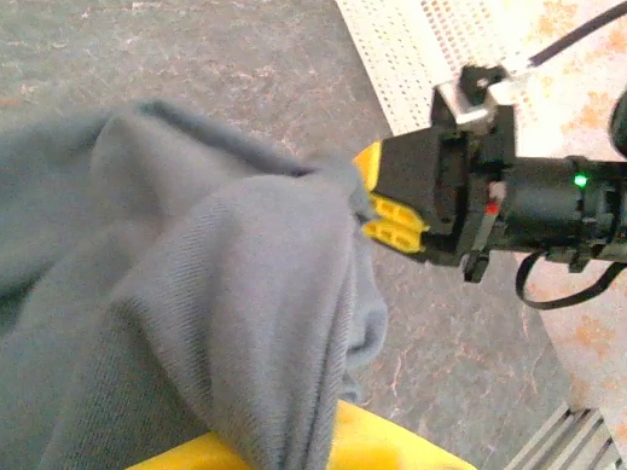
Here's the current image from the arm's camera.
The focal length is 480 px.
Operator: Which is closer to where the photo was taken from, the point at <419, 283> or the point at <603, 384>?
Robot: The closer one is the point at <419, 283>.
Operator: In terms of depth, which comes first from the camera: the point at <512, 463> or the point at <208, 94>?
Robot: The point at <208, 94> is closest.
